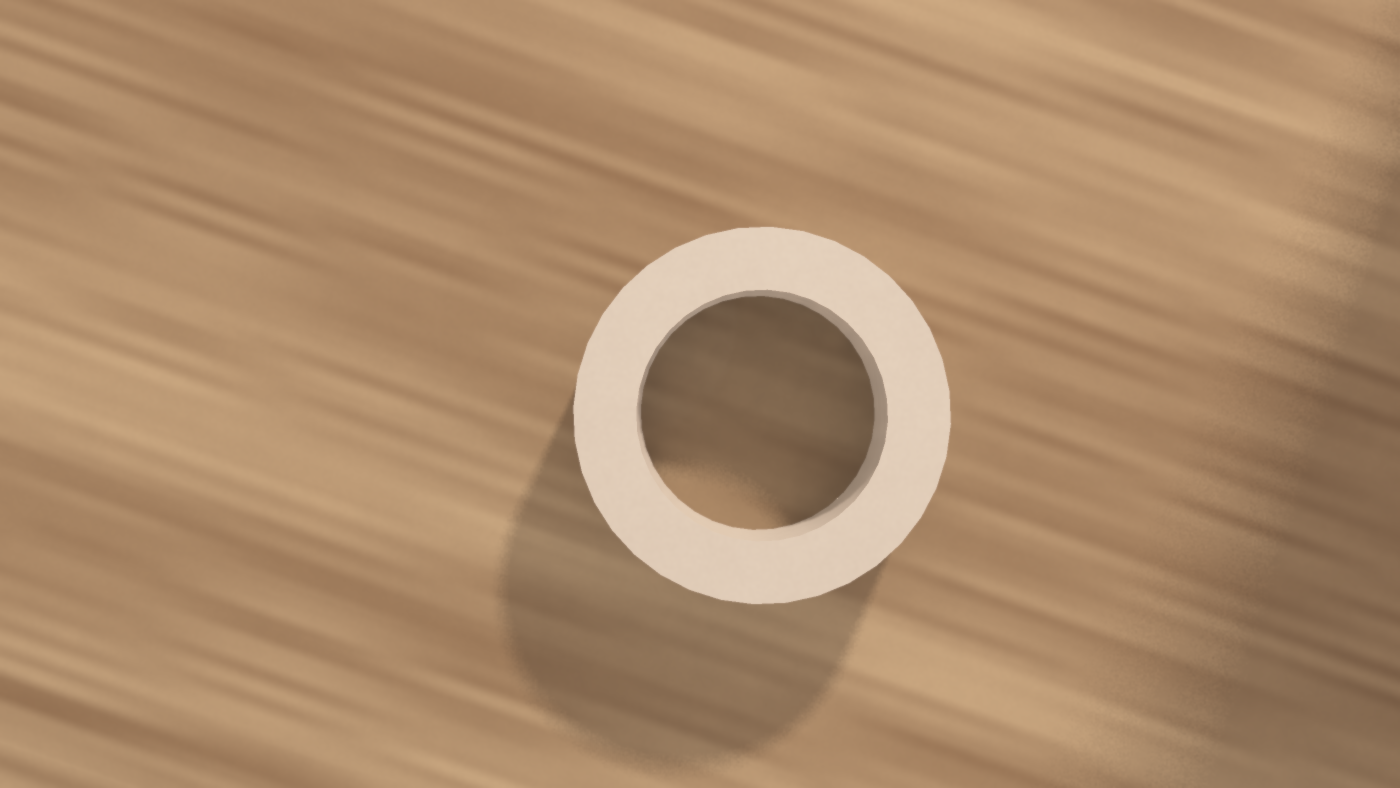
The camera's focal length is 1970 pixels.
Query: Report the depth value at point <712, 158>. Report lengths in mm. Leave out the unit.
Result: 269
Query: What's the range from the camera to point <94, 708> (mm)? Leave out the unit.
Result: 269
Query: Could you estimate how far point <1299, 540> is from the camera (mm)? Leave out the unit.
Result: 269
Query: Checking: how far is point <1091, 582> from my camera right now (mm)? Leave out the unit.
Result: 269
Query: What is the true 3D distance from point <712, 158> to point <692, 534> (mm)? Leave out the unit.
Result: 53
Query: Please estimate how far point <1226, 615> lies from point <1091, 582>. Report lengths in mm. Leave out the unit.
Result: 19
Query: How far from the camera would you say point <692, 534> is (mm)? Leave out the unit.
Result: 250
